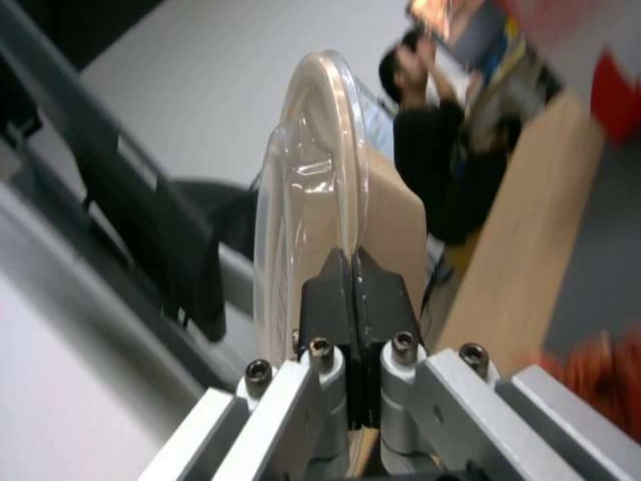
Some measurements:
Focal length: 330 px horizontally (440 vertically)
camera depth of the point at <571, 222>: 13.2in
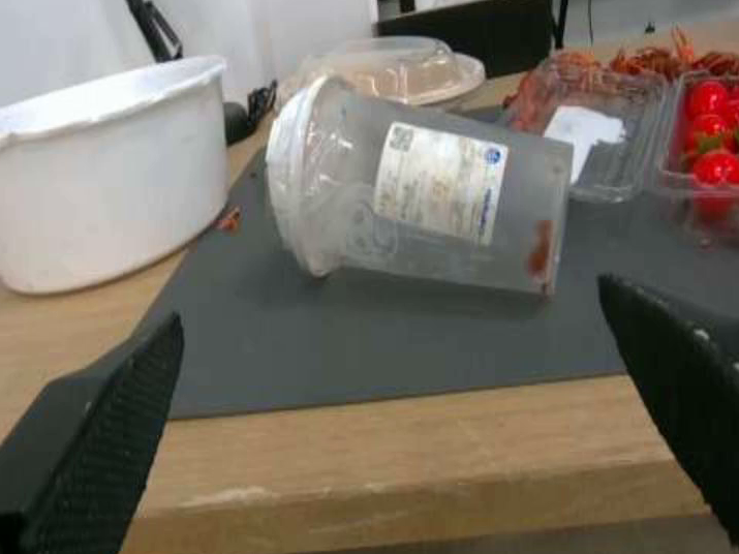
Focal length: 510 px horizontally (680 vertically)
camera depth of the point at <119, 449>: 3.5in
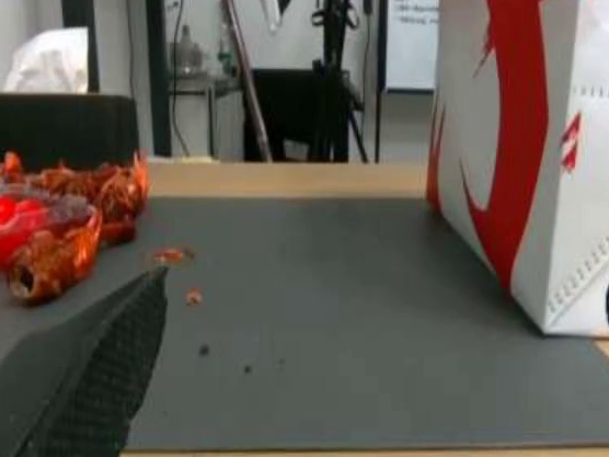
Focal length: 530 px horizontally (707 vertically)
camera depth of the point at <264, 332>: 11.4in
